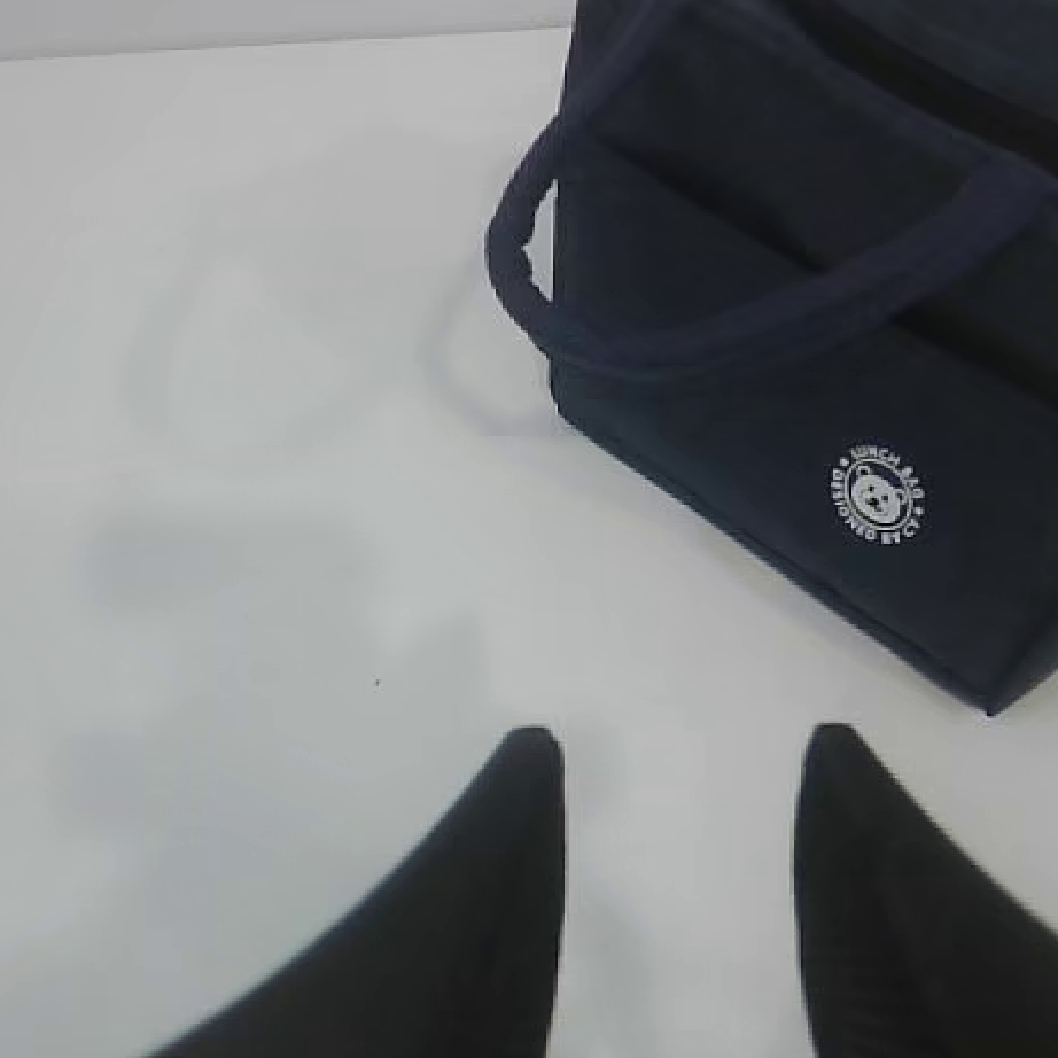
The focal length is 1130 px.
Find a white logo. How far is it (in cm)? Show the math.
Pixel: (875, 489)
Endpoints: (841, 457), (917, 534)
Apparent span = sqrt((917 - 841)^2 + (534 - 457)^2) = 108 px
Real span: about 3.7 cm
Distance from the camera = focal length * real span / apparent span = 1130 * 3.7 / 108 = 38.7 cm
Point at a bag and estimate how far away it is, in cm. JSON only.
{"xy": [921, 276], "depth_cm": 30.2}
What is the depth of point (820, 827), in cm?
10.1
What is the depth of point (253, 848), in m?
0.383
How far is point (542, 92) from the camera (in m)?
0.632
